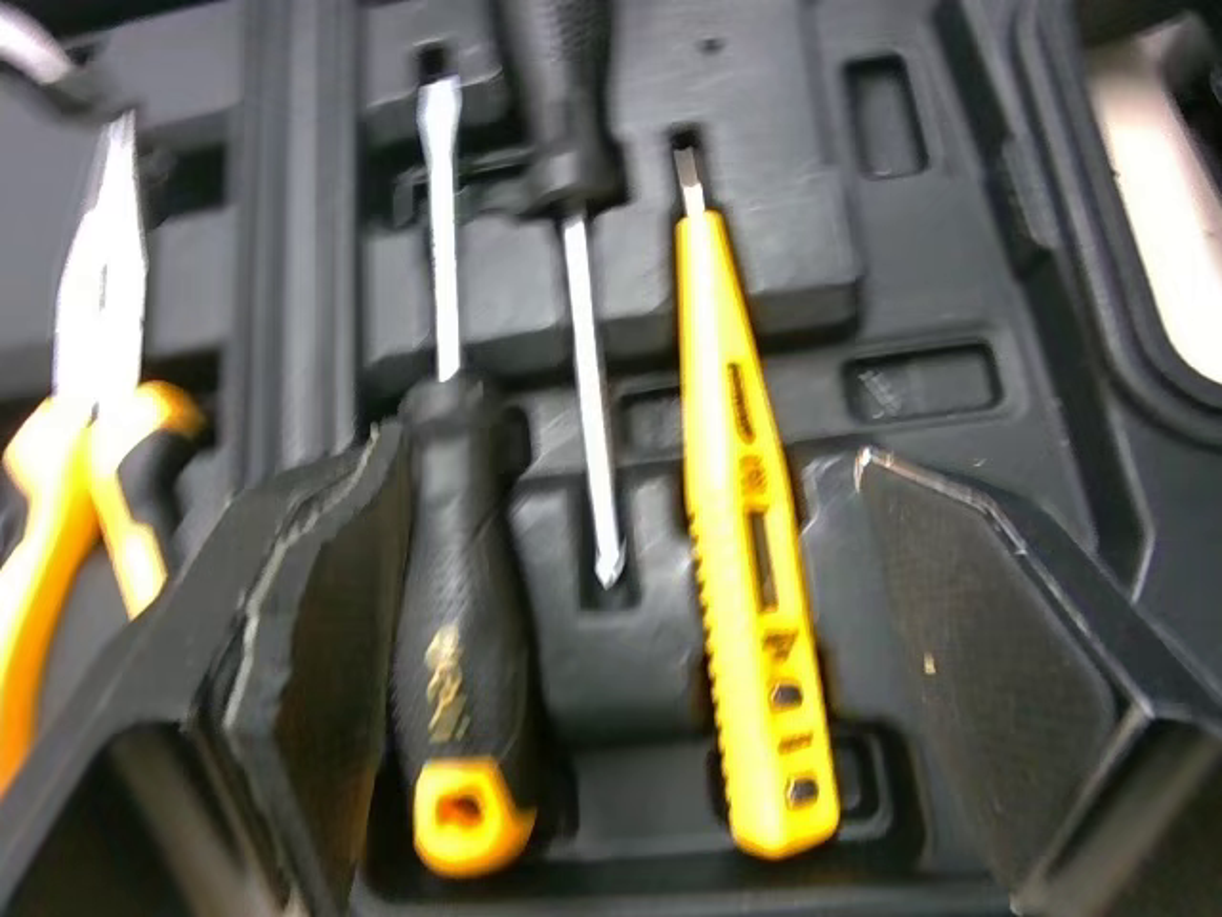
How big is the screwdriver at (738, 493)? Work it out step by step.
True span ~ 13.2 cm
Edge pixels: (688, 139), (790, 854)
Span in the image = sqrt((790 - 688)**2 + (854 - 139)**2) = 722 px
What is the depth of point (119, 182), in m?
0.17
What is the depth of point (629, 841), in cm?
13.1
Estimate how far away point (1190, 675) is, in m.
0.06
